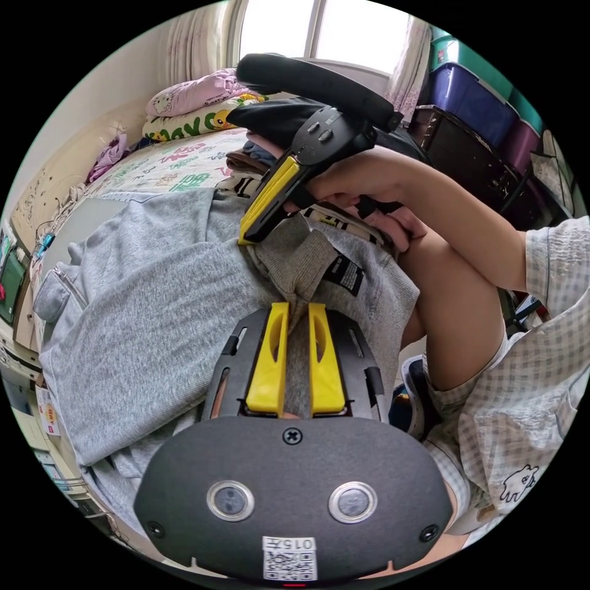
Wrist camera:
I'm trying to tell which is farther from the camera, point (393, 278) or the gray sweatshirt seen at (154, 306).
Point (393, 278) is further.
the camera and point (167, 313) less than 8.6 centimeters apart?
nope
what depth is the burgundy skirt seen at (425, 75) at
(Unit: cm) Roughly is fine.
I can't tell, because I don't see any burgundy skirt.
